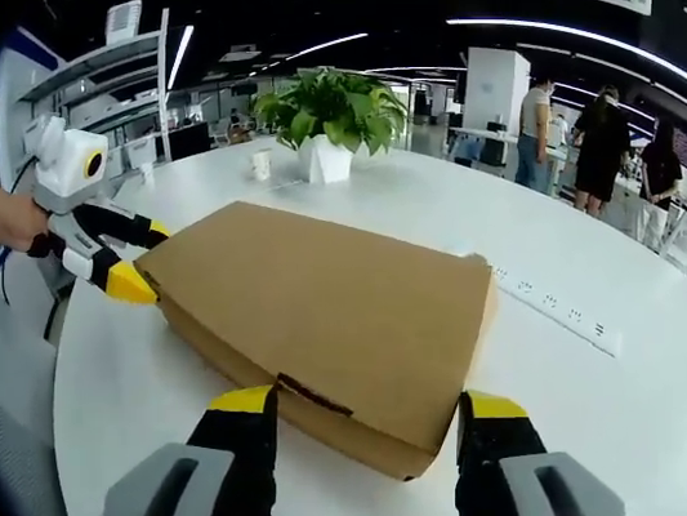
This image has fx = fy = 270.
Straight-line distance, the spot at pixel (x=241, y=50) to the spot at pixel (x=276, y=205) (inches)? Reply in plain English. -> Taking depth into account, the spot at pixel (x=241, y=50) and the spot at pixel (x=276, y=205) are 252.8 inches apart.
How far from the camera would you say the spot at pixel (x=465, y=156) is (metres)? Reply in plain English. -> From the viewpoint of this photo, the spot at pixel (x=465, y=156) is 3.827 metres away.
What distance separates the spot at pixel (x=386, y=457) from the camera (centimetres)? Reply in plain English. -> The camera is separated from the spot at pixel (x=386, y=457) by 10.9 centimetres.
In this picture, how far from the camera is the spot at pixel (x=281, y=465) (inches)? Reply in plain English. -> Along the camera's viewing axis, the spot at pixel (x=281, y=465) is 6.0 inches out.
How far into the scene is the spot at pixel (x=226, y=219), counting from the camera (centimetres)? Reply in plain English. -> The spot at pixel (x=226, y=219) is at a depth of 25.5 centimetres.
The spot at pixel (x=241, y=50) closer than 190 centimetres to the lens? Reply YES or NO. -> NO
